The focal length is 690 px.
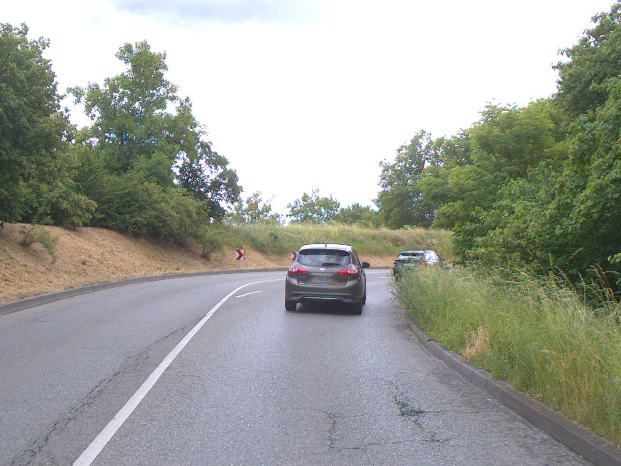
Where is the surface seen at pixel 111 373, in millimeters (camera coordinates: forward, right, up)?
(7659, -2248, -1511)

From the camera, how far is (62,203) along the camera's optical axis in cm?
2738

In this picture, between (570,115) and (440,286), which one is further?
(570,115)

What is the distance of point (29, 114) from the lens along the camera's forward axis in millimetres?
22397

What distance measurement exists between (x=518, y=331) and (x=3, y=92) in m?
19.7

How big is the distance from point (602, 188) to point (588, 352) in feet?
13.1

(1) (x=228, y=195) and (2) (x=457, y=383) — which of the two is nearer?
(2) (x=457, y=383)

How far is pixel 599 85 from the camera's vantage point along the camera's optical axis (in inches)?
509

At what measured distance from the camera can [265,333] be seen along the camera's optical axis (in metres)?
11.5

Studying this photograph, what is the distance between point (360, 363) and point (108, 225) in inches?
972

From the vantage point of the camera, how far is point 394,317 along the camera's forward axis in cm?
1506

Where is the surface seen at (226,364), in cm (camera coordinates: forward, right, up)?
(853, -105, -156)

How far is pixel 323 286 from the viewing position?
14.8 m

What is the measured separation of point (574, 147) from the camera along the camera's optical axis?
35.2 feet

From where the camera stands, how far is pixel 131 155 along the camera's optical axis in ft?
125

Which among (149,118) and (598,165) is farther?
(149,118)

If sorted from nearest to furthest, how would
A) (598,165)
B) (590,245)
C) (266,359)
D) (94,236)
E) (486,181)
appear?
(266,359), (598,165), (590,245), (486,181), (94,236)

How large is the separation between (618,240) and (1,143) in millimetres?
16867

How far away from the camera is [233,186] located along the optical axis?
45002 mm

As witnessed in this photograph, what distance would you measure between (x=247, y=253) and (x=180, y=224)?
8.54 m

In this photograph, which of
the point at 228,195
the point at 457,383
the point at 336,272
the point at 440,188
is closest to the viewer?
the point at 457,383

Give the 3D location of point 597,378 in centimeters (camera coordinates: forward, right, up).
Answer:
(565, 231, -112)

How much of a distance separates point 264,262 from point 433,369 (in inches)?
1344
